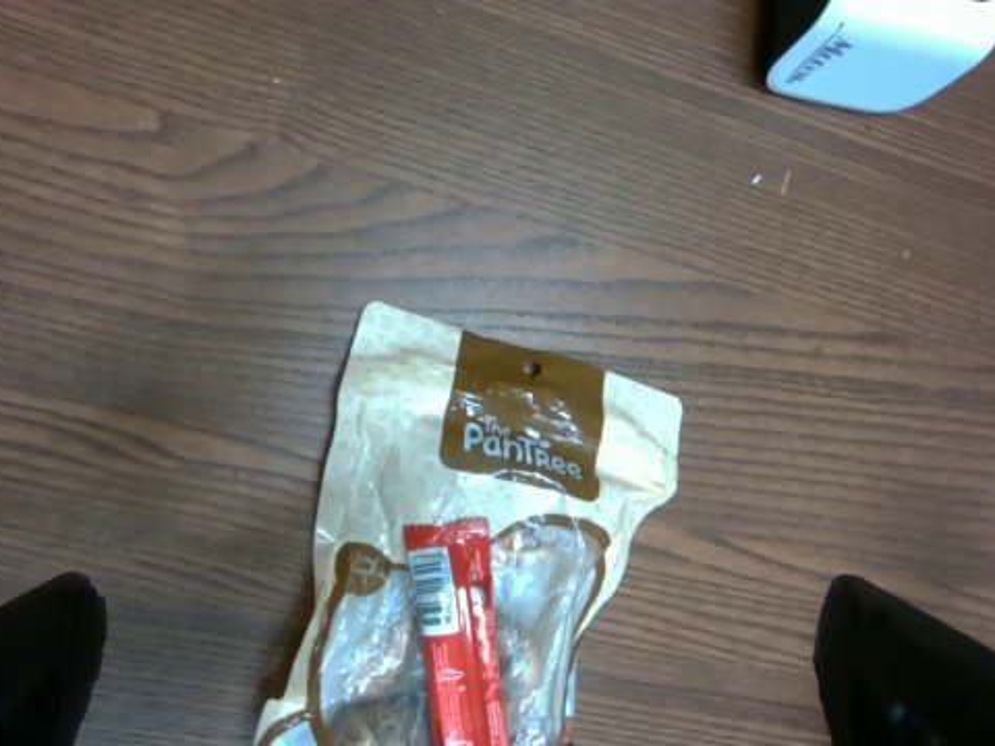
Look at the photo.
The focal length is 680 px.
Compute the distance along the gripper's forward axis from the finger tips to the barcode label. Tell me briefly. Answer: About 13.4 centimeters, forward only.
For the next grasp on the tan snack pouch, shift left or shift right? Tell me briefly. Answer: Right, no doubt.
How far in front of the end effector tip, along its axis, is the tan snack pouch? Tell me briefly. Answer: 16.8 centimeters from the fingertips.
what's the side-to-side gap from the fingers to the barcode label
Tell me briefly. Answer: 0.8 centimeters to the left, roughly.
